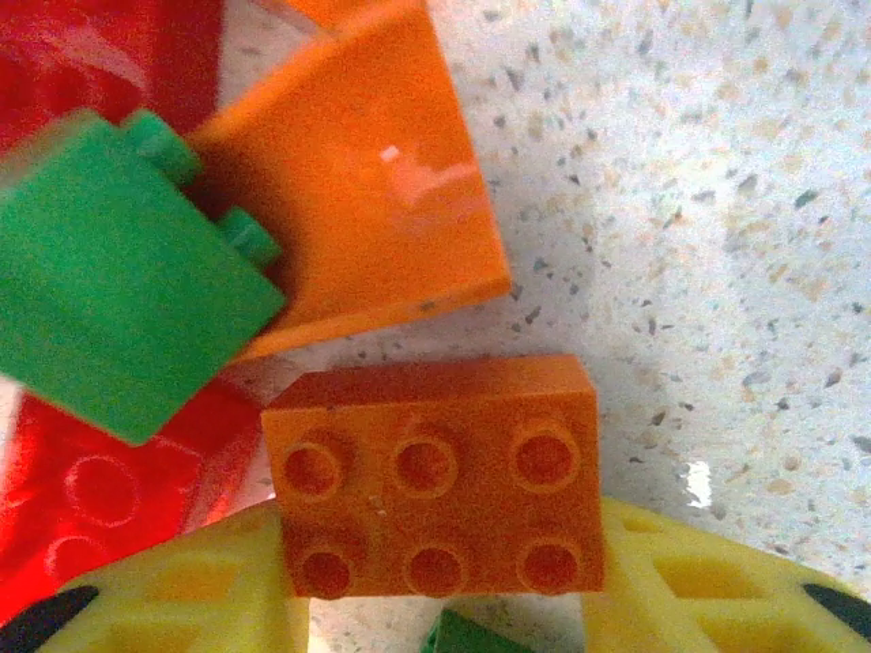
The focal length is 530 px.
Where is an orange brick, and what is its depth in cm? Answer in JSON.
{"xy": [437, 479], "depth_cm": 7.6}
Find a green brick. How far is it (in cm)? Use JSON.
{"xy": [128, 298], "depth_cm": 6.4}
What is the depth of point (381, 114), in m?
0.063
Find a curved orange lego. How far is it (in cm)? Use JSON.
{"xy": [346, 153], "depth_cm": 6.6}
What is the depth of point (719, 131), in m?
0.084
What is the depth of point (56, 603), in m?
0.060
